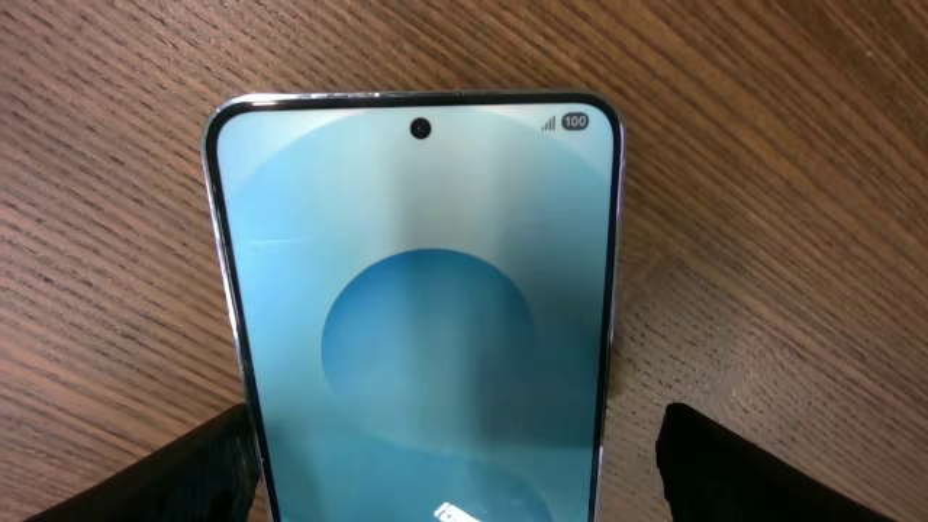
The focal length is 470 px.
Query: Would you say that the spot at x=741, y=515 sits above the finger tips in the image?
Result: no
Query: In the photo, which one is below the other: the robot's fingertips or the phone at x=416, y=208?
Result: the robot's fingertips
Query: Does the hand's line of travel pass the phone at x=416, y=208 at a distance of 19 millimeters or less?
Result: no
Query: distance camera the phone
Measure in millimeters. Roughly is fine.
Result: about 85 millimeters
